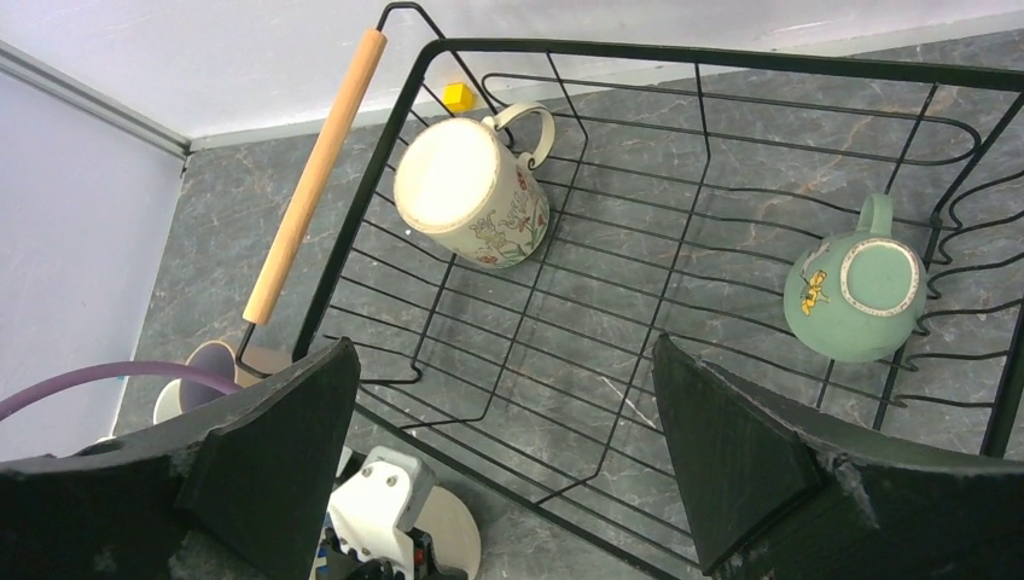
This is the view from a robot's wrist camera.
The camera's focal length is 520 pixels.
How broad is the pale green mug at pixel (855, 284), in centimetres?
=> 8.8 cm.
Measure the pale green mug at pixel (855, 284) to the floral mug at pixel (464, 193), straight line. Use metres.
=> 0.276 m.
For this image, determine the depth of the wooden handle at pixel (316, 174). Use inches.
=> 15.8 in.
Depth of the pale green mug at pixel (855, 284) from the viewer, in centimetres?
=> 32.2 cm.
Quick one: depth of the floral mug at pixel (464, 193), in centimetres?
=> 41.2 cm.
